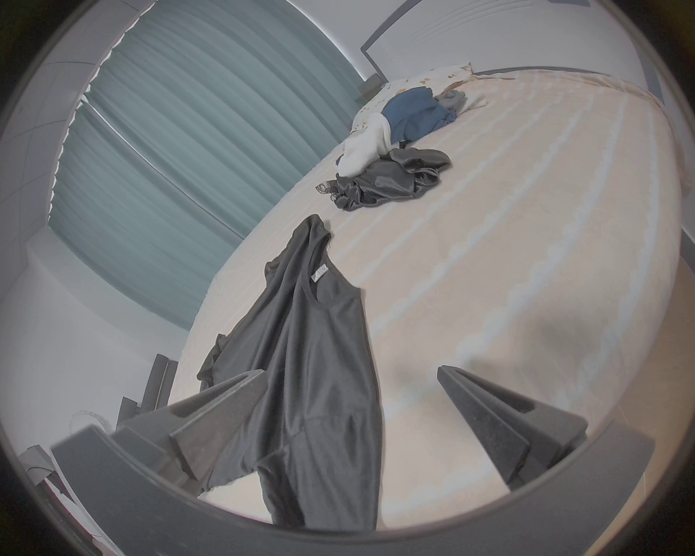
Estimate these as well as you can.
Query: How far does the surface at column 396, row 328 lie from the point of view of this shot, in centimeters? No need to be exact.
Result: 17 cm.
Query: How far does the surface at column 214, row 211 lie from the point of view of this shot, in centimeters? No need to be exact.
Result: 138 cm.
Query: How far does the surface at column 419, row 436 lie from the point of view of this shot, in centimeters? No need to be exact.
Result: 11 cm.
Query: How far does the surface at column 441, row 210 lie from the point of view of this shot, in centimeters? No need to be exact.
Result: 22 cm.
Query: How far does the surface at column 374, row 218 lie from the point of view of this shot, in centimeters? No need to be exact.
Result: 30 cm.
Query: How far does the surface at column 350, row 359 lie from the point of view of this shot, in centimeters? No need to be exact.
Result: 18 cm.
